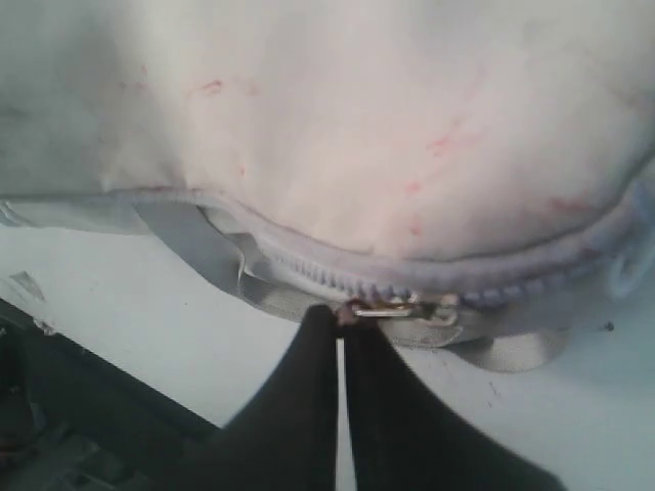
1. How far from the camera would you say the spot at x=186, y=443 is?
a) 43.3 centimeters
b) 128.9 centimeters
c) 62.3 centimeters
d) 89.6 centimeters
a)
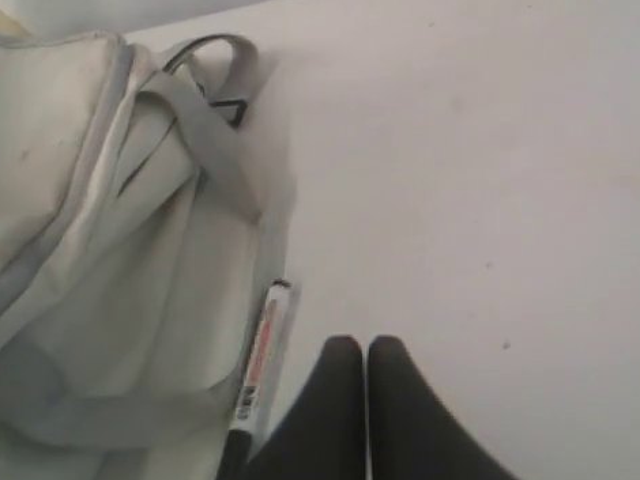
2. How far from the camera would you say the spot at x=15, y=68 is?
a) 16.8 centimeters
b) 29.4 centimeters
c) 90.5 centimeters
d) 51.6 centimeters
d)
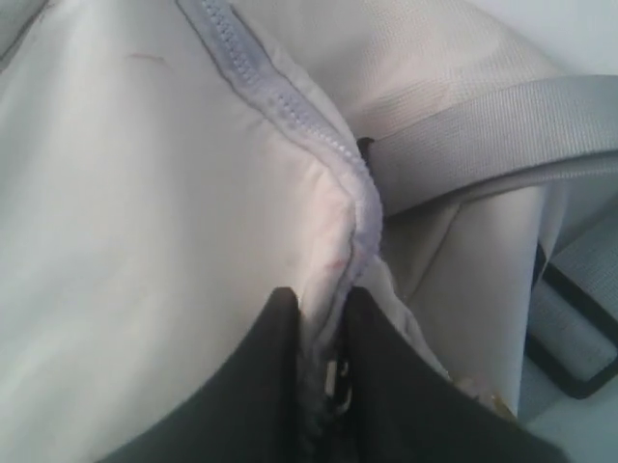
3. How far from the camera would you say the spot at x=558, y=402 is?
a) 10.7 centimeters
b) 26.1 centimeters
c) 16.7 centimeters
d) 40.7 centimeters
c)
